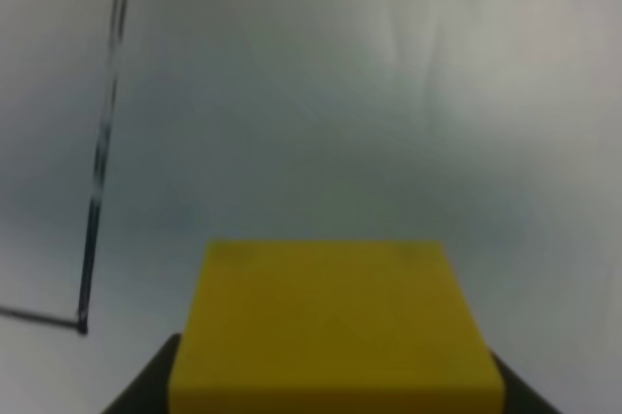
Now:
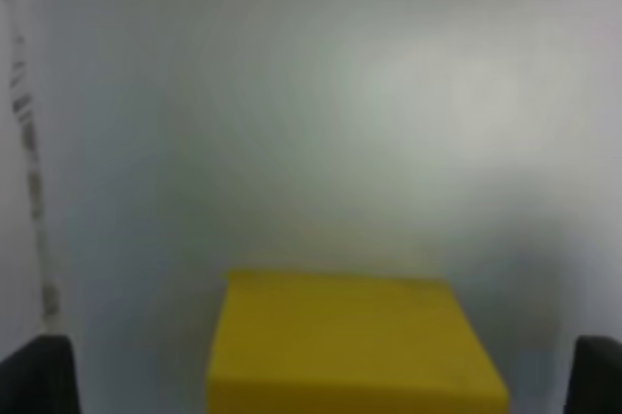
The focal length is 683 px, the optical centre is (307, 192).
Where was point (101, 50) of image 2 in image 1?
out of view
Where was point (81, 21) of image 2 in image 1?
out of view
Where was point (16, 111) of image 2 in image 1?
out of view
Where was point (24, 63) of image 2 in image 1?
out of view
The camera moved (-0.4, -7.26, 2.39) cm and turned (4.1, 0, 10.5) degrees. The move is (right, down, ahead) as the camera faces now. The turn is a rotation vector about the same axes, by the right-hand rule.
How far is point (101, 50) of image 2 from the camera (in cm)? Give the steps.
Same point in image 1: out of view, so can't triangulate
Depth ≈ 12.3 cm
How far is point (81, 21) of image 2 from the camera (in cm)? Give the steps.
Same point in image 1: out of view, so can't triangulate
Depth ≈ 12.1 cm
